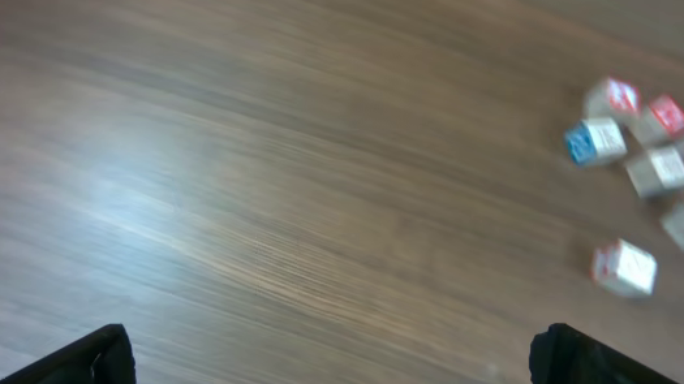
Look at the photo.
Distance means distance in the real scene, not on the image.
A straight line from the spot at x=594, y=163 to the spot at x=263, y=107 would be 31.3 cm long.
A straight line from the spot at x=571, y=104 to the spot at x=39, y=132 would be 48.3 cm long.
In terms of distance to the camera, between the spot at x=309, y=346 and the spot at x=631, y=73 the larger belongs to the spot at x=631, y=73.
As the crow flies, the spot at x=71, y=225 to the spot at x=309, y=346 is 20.4 cm.
The distance from the camera to the spot at x=571, y=104 is 42.1 cm.
Looking through the camera, the spot at x=39, y=132 is about 34.2 cm away.
